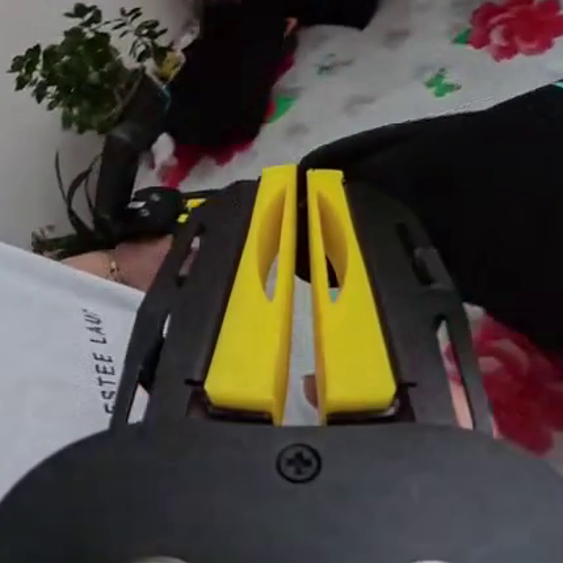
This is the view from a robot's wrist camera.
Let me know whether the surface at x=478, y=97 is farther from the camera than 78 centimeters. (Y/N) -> N
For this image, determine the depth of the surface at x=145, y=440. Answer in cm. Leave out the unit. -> 5.6
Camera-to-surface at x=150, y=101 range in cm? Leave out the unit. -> 90.5
